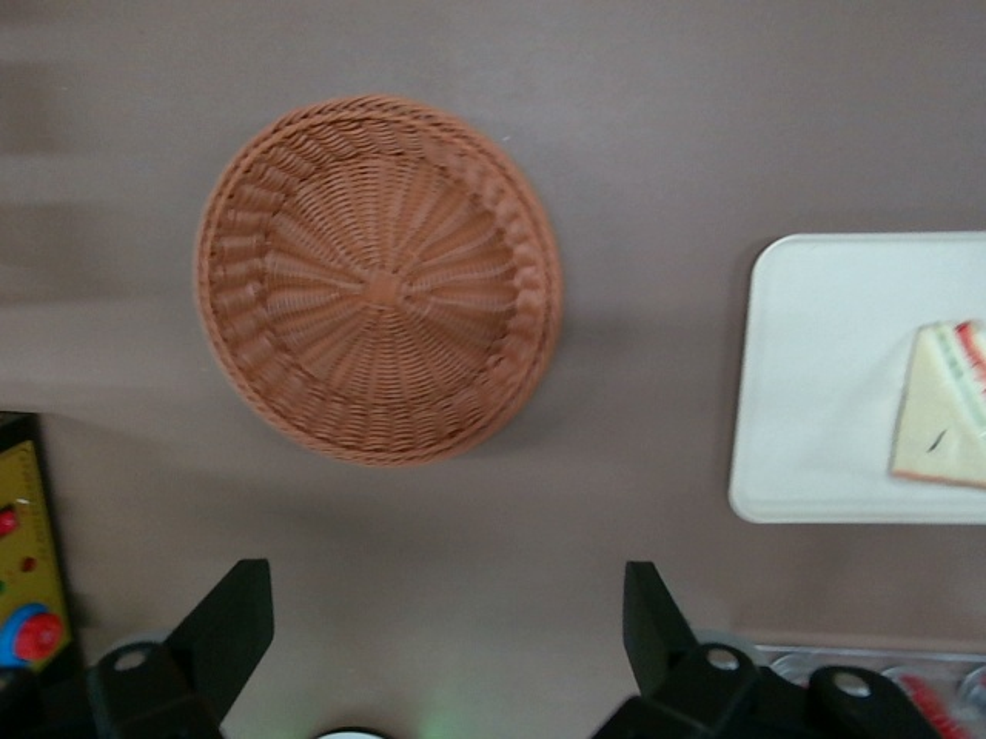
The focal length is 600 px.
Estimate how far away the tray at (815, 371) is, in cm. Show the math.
Actual size ≈ 26.9 cm
Edge pixels: (857, 234), (857, 521)
Apparent size = 521 - 234 = 287 px
Distance = focal length * actual size / apparent size = 600 * 26.9 / 287 = 56.2 cm
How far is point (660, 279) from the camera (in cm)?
51.4
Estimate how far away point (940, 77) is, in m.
0.462
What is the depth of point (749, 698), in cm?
9.5
